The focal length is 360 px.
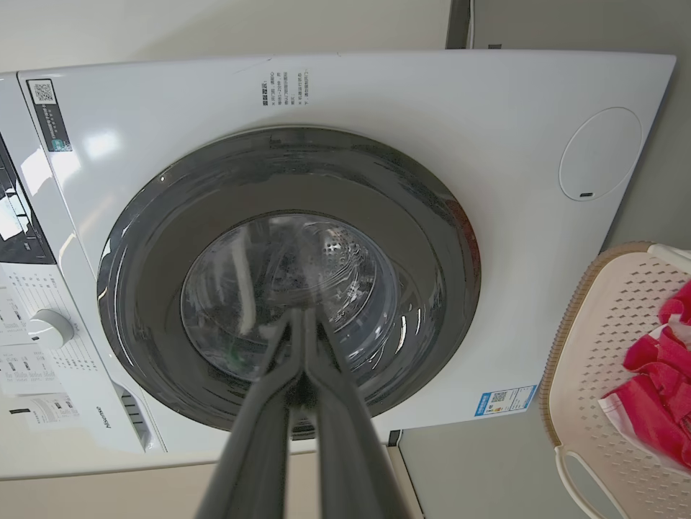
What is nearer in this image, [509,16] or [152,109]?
[152,109]

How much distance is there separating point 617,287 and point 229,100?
1.568 ft

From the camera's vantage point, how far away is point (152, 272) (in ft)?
1.326

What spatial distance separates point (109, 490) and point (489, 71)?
1545 mm

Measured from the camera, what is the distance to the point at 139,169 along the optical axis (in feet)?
1.250

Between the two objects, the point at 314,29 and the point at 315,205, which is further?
the point at 314,29

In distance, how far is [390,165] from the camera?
0.398 m

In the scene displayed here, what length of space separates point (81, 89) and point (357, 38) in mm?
613

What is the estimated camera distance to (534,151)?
1.505ft

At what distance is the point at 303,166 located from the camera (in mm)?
382

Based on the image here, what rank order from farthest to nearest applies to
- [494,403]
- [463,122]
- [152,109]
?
[494,403], [463,122], [152,109]

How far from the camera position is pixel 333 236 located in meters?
0.500

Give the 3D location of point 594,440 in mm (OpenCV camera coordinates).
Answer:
(334, 243, 485)

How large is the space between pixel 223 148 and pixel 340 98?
13.5 centimetres

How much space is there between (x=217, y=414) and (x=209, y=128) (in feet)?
1.415

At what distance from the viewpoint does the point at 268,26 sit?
0.728m

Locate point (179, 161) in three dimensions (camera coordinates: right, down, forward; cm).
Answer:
(-17.7, -10.5, 36.5)

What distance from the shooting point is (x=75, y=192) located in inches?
14.89

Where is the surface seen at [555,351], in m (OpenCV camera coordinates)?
(0.270, 0.120, 0.479)

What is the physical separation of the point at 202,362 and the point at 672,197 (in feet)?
2.175

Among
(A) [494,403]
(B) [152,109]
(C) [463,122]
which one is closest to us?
(B) [152,109]

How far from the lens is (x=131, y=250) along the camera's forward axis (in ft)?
1.247

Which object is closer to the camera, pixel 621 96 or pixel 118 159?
pixel 118 159
